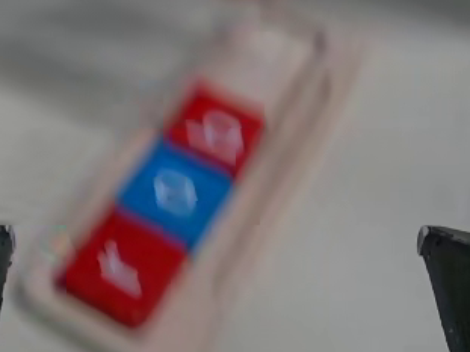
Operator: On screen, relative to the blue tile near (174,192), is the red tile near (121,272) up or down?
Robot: Down.
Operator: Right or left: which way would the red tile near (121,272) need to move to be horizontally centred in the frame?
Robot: Right.
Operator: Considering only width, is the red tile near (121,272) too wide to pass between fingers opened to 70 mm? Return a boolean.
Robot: False
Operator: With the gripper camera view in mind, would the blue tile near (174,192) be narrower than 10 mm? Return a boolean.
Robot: False
